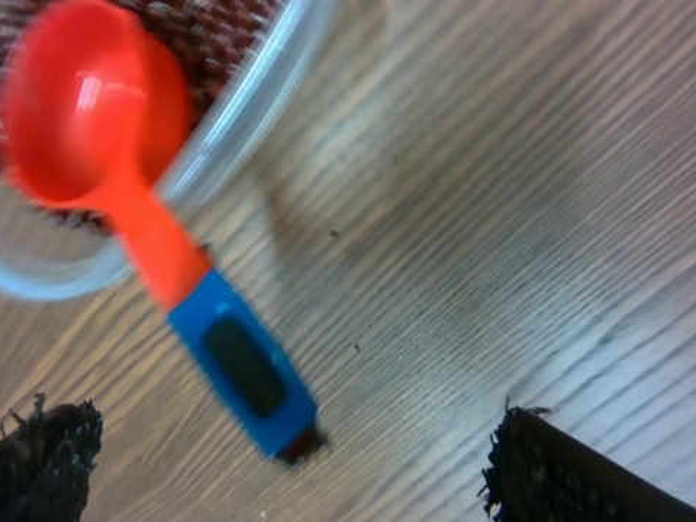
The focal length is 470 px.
For a straight-on approach to the red scoop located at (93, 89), shift the end effector 7.2 centimetres left and 5.7 centimetres up.
Counting only the direction the gripper points, the red scoop is ahead of the jaw tips by 9.9 centimetres.
